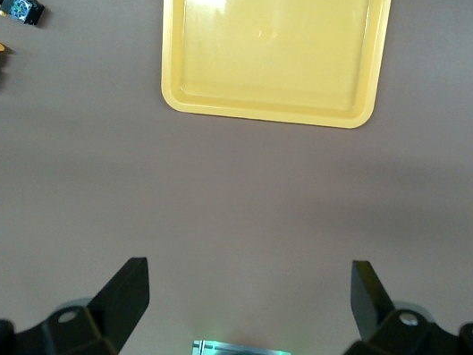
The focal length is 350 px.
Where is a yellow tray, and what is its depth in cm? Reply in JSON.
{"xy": [276, 20], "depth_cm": 53.9}
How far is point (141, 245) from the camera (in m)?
0.623
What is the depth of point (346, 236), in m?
0.620
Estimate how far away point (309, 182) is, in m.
0.598
